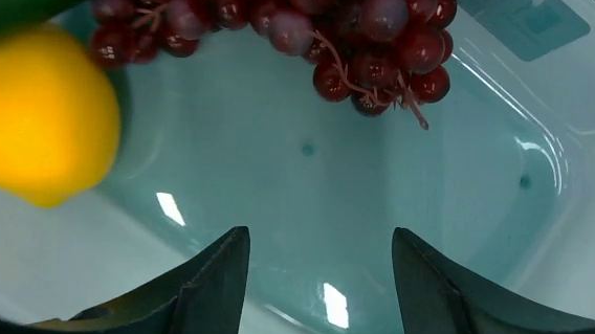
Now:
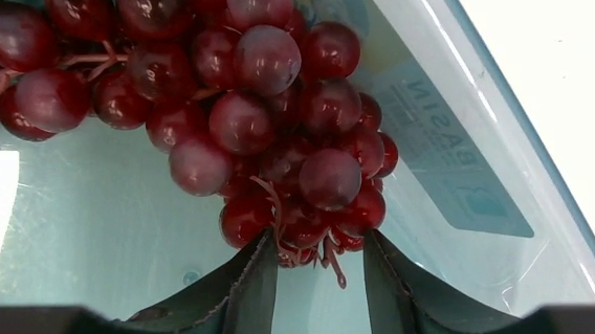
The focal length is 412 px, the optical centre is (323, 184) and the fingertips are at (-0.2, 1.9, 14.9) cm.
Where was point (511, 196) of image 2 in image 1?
out of view
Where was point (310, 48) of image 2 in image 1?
out of view
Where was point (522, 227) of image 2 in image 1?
[578, 25]
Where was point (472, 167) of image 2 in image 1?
out of view
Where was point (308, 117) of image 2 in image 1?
out of view
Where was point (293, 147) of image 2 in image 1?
[356, 2]
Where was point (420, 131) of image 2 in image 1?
out of view
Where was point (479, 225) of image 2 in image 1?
[544, 46]
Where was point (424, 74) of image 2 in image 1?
out of view
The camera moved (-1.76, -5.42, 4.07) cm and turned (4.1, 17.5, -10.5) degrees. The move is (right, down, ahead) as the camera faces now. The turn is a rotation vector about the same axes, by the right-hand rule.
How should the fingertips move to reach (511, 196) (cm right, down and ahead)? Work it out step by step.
Same point in image 1: out of view, so can't triangulate
Depth by eye ≈ 15.0 cm
Right of the camera = (x - centre x) × depth / focal length = (511 - 323) × 15.0 / 412 = 6.8 cm
Down from the camera = (y - centre y) × depth / focal length = (196 - 184) × 15.0 / 412 = 0.4 cm
From the fingertips = (right, down, depth) - fingertips = (6.8, 0.4, 15.0) - (-0.2, 1.9, 14.9) = (7.0, -1.5, 0.1) cm
Between the fingers? no
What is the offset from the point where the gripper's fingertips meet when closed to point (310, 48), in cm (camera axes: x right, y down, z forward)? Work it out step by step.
Same point in image 1: out of view, so can't triangulate
Depth by eye ≈ 13.3 cm
Right of the camera = (x - centre x) × depth / focal length = (310 - 323) × 13.3 / 412 = -0.4 cm
Down from the camera = (y - centre y) × depth / focal length = (48 - 184) × 13.3 / 412 = -4.4 cm
From the fingertips = (right, down, depth) - fingertips = (-0.4, -4.4, 13.3) - (-0.2, 1.9, 14.9) = (-0.2, -6.3, -1.6) cm
Between the fingers? no
